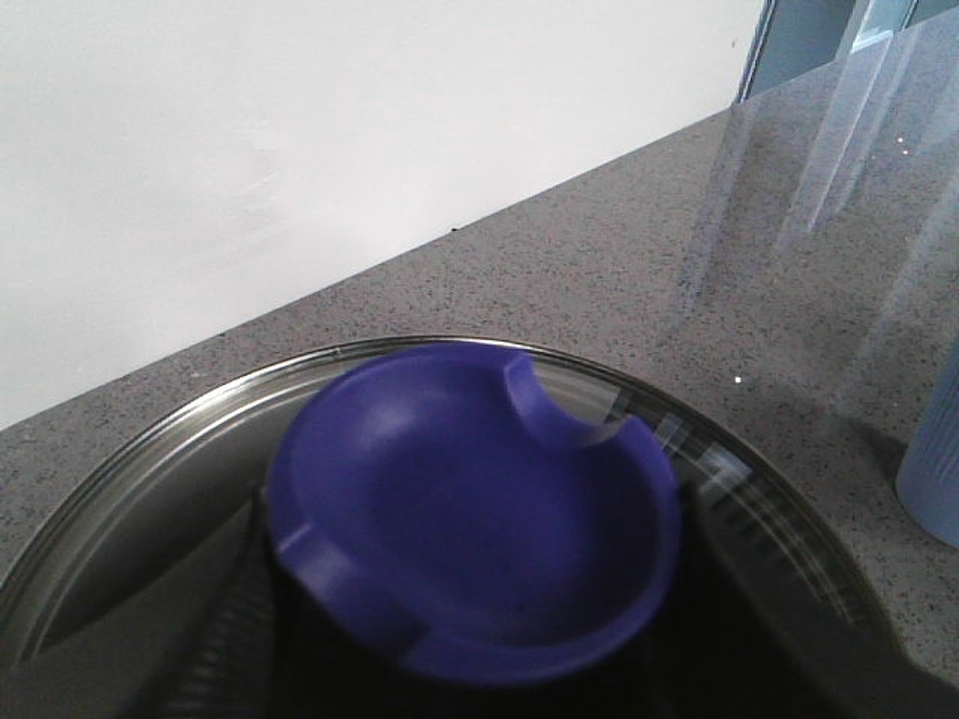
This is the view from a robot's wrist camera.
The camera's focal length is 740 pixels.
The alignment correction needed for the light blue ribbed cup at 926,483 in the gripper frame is 20.2 centimetres right and 10.9 centimetres down.
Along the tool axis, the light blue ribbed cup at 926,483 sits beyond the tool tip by 18.7 centimetres.
